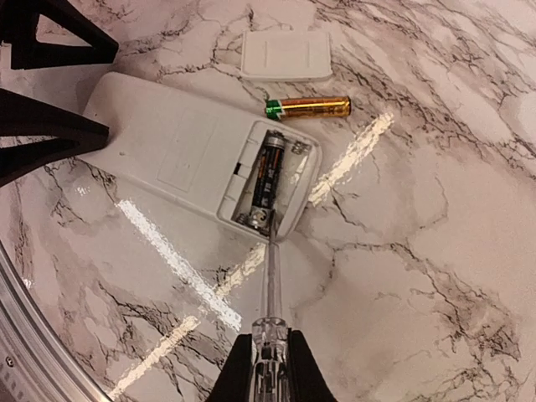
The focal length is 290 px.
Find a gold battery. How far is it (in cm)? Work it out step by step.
Position in the image: (311, 106)
Edges: (264, 110), (351, 106)
Span in the image = sqrt((351 - 264)^2 + (110 - 106)^2) = 87 px
Real span: about 4.3 cm
Depth = focal length * real span / span in the image = 290 * 4.3 / 87 = 14.3 cm
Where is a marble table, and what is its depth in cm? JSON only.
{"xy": [435, 251], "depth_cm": 13.1}
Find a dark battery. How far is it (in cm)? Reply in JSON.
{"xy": [268, 171], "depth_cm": 13.1}
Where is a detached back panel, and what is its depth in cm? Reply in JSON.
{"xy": [286, 55], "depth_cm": 14.6}
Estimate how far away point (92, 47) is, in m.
0.143
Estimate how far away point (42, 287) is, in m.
0.158
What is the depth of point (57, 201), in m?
0.159
